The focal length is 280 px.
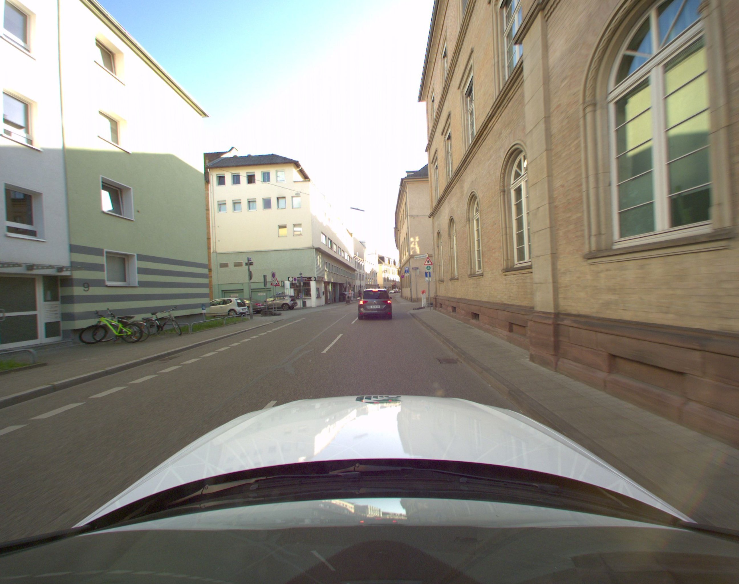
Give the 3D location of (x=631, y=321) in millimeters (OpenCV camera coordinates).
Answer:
(3066, 364, 3297)

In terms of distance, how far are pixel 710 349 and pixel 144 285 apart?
16056 millimetres

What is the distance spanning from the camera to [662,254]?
114 inches

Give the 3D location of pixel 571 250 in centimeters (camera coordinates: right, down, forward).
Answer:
(300, -59, 422)

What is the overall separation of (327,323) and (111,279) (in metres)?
8.68

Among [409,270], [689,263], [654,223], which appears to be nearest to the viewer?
[689,263]

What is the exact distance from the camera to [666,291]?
2889mm

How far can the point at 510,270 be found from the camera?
6701 mm

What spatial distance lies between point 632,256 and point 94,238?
1477cm

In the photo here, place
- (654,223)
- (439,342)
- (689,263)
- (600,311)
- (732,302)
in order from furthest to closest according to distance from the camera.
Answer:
(439,342) → (600,311) → (654,223) → (689,263) → (732,302)

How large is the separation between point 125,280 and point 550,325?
15.0 meters

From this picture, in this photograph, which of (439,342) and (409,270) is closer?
(439,342)

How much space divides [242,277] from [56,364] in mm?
24182

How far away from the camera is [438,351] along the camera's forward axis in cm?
692

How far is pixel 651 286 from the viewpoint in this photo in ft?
9.97

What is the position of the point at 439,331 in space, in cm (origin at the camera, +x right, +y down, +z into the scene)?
(215, 137, 923)

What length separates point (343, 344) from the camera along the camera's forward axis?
8.11m

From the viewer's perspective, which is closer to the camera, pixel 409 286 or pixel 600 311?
pixel 600 311

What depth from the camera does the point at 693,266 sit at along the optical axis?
2.64 m

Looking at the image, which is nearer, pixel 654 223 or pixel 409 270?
pixel 654 223

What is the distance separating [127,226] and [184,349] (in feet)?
21.5

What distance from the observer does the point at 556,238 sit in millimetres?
4512

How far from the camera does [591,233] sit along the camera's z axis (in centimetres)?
384
